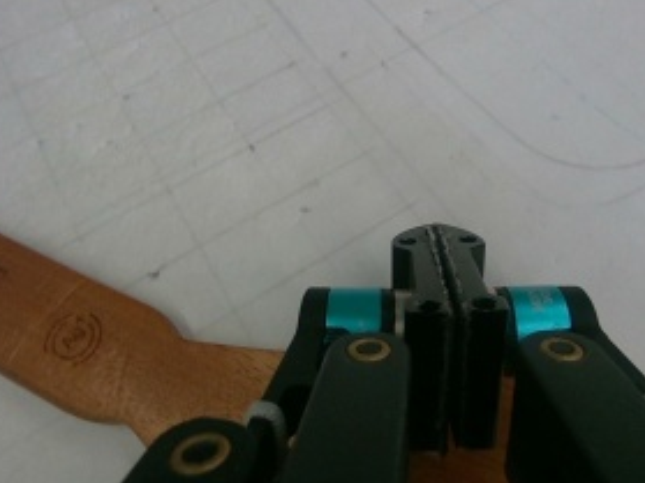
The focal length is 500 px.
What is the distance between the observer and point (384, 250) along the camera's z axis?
4.55 inches

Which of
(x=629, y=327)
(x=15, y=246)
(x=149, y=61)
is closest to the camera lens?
(x=629, y=327)

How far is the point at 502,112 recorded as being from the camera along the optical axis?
12.8 centimetres

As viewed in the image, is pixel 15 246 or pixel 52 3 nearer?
pixel 15 246

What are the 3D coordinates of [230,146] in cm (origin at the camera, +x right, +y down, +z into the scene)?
(-2.3, -2.4, 13.3)

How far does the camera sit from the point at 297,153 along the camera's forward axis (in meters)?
0.130

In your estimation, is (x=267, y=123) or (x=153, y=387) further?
(x=267, y=123)

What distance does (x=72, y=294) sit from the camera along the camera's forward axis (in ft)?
0.378

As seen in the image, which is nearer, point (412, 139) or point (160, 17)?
point (412, 139)

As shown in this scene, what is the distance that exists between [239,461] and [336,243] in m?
0.070

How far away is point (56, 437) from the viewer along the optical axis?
10.5cm

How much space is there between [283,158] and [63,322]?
0.201 feet

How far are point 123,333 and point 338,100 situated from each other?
0.253ft

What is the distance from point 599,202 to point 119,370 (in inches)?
4.44

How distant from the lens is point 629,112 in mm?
123

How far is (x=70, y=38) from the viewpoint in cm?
16.0

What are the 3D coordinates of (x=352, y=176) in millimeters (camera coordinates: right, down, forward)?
(8, -16, 125)

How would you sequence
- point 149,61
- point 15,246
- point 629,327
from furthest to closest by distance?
point 149,61
point 15,246
point 629,327

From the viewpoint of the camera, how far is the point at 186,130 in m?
0.137

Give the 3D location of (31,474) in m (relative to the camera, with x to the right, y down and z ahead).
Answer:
(-0.055, 0.045, 0.102)

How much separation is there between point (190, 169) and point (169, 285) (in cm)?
3.1

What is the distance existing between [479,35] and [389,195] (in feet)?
0.191

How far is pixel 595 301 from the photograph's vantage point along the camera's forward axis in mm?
102
